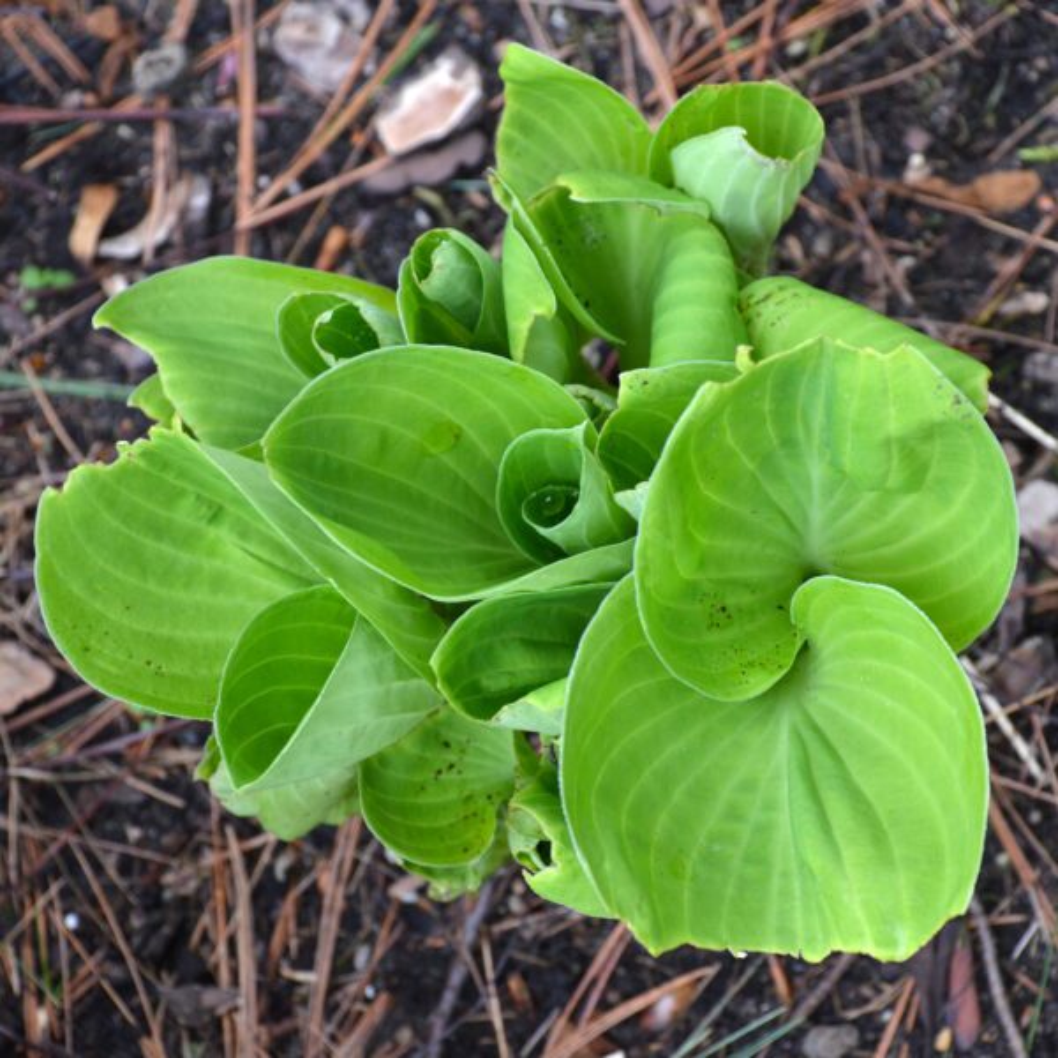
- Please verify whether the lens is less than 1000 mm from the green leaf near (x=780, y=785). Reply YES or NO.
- YES
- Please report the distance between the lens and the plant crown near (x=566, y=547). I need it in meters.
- 0.570 m or so.
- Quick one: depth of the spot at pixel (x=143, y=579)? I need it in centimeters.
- It's 61.2 cm away.
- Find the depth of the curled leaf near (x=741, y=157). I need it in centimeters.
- I'd say 59.5 cm.
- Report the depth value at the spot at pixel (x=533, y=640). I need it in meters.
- 0.571 m from the camera.
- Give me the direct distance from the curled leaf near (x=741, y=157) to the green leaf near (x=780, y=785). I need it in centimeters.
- Just about 19.6 cm.
